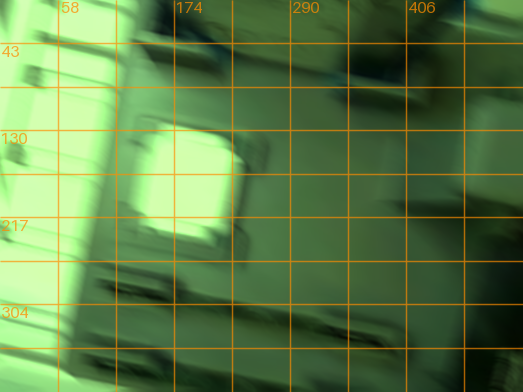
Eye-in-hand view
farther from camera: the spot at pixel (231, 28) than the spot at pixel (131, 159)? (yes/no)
no
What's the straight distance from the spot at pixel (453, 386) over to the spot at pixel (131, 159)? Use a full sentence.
The segment joining the spot at pixel (453, 386) and the spot at pixel (131, 159) has a length of 18.5 centimeters.
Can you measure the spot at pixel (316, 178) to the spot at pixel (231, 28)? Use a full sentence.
From the spot at pixel (316, 178) to the spot at pixel (231, 28) it is 8.7 centimeters.
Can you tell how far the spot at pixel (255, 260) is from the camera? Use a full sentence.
From the viewpoint of this photo, the spot at pixel (255, 260) is 33.1 centimeters away.
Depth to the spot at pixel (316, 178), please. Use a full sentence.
From where the picture was taken, the spot at pixel (316, 178) is about 33.2 centimeters away.
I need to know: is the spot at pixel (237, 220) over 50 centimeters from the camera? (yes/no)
no
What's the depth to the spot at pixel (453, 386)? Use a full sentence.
The scene depth at the spot at pixel (453, 386) is 30.2 centimeters.
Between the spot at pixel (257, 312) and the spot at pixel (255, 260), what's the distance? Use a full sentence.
The distance from the spot at pixel (257, 312) to the spot at pixel (255, 260) is 2.5 centimeters.
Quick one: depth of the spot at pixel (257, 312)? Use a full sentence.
The estimated depth of the spot at pixel (257, 312) from the camera is 32.8 centimeters.
